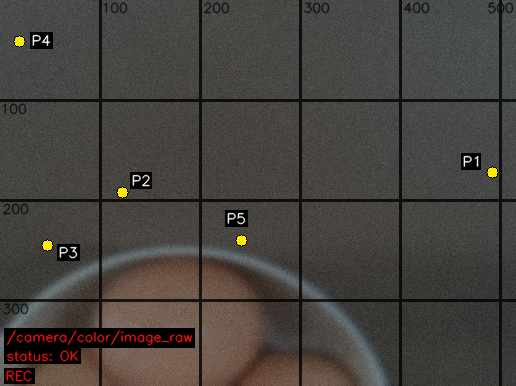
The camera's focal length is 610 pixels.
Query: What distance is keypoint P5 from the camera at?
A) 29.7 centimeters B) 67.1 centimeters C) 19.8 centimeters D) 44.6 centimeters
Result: C
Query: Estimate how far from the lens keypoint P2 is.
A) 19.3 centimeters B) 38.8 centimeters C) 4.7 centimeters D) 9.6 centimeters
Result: A
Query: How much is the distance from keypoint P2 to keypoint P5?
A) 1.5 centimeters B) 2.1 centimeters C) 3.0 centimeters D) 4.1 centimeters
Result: D
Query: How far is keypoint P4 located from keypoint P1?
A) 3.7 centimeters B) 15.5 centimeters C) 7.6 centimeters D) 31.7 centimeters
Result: B
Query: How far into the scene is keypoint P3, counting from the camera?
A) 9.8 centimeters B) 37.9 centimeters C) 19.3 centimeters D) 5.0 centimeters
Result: C
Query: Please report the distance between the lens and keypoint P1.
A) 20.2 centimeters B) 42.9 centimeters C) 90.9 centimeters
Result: A
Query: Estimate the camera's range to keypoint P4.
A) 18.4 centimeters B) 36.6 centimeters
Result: A
